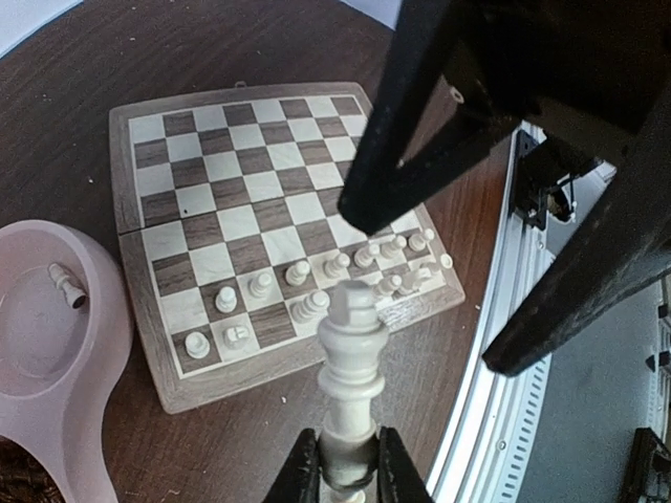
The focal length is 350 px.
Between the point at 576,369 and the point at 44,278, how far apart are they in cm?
60.2

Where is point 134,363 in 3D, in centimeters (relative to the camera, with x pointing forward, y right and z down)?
(23.6, -16.4, 7.9)

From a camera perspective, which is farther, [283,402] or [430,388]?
[430,388]

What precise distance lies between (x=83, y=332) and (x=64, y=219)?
109mm

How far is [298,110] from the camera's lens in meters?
0.35

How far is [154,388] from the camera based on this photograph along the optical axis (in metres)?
0.23

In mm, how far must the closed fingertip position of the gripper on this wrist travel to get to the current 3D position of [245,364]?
171

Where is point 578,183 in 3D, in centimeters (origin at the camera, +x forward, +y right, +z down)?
(55.9, 44.1, -14.8)

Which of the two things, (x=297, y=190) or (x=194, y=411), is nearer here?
(x=194, y=411)

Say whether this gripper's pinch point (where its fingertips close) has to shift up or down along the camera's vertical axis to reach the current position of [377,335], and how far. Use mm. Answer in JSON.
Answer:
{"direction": "up", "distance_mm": 37}

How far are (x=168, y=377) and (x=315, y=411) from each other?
121mm

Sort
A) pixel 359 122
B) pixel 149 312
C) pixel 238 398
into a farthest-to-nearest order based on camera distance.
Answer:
pixel 359 122, pixel 238 398, pixel 149 312

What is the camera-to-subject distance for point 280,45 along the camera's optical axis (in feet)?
1.36

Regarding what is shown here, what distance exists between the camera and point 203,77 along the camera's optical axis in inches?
13.88

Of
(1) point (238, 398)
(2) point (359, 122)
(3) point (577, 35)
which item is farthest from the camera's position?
(2) point (359, 122)

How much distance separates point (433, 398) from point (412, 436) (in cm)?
4.2

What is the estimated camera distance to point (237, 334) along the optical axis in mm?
249

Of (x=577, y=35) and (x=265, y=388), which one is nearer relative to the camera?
(x=577, y=35)

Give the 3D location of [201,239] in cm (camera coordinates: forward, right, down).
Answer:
(26.5, -11.4, -1.8)

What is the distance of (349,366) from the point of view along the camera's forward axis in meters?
0.08

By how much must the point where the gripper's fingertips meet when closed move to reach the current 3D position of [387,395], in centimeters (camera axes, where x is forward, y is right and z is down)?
(20.6, 3.7, 6.6)

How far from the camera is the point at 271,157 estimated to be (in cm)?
31.5

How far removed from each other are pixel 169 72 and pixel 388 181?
379mm

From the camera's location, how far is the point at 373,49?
47.9 centimetres

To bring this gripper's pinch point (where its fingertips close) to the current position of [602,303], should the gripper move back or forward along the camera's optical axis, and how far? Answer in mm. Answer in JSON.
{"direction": "back", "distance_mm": 37}

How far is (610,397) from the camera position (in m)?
0.41

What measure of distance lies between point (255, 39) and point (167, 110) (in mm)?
196
